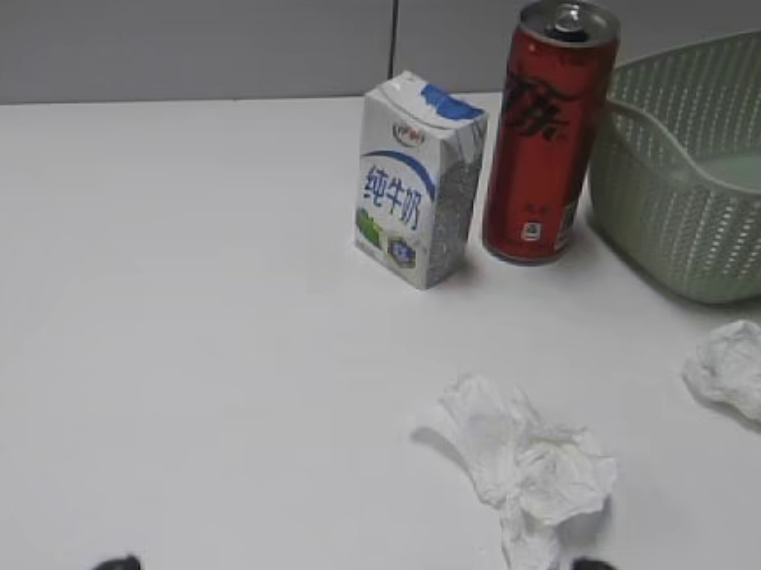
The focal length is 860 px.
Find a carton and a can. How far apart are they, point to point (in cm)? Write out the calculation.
Carton: at (416, 179), depth ~ 49.6 cm
Can: at (546, 132), depth ~ 48.8 cm
Difference across the image ~ 7.6 cm
Depth difference = 49.6 - 48.8 = 0.8 cm
Distance = sqrt(difference across the image**2 + depth difference**2) = sqrt(7.6**2 + 0.8**2) = 7.6 cm
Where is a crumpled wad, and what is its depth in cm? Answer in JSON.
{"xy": [526, 469], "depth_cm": 41.9}
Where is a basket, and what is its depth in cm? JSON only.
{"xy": [716, 228], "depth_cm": 47.2}
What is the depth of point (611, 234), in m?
0.560
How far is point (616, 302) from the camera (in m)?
0.533
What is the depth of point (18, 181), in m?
0.611
